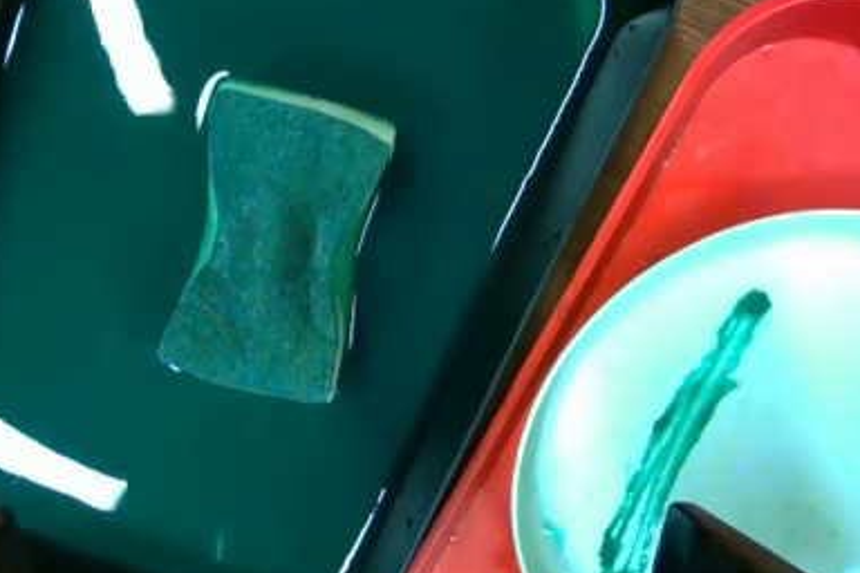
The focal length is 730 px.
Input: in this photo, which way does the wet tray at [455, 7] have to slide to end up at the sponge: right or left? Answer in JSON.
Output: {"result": "left"}
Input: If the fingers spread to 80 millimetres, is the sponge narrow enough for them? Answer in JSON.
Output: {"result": true}
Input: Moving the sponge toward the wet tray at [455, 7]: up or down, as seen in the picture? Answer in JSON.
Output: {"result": "up"}
